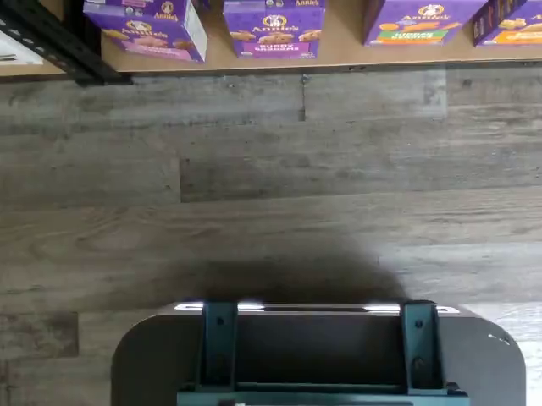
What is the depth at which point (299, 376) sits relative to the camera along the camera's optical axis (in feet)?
2.03

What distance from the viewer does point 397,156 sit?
37.38 inches

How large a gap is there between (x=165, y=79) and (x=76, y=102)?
0.17 m

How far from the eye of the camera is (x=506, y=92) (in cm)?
94.9

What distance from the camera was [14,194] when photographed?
96.6cm

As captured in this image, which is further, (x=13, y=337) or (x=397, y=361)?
(x=13, y=337)

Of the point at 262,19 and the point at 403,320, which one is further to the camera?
the point at 262,19

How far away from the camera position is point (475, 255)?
94.2 cm

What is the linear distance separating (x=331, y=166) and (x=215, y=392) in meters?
0.51

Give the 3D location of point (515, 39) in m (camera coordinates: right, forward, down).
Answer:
(0.390, 0.847, -0.285)

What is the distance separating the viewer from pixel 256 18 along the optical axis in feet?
2.33

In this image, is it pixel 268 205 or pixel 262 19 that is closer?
pixel 262 19

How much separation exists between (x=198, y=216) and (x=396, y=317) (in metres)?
0.46

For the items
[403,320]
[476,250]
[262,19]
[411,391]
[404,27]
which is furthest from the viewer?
[476,250]

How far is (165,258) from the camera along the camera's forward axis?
3.137ft

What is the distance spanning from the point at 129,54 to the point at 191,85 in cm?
12.4

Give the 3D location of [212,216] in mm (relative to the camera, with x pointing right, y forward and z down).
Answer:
(-124, 955, 7)

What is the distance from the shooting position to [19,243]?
0.96 m

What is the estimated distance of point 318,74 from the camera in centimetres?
95.7

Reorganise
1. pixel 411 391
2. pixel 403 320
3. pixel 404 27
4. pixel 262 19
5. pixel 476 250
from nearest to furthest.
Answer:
pixel 411 391, pixel 403 320, pixel 262 19, pixel 404 27, pixel 476 250

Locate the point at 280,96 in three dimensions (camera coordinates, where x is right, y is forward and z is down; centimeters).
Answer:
(0.5, 95.8, -21.8)

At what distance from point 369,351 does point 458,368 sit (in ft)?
0.35

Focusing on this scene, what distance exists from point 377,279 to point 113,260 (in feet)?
1.62
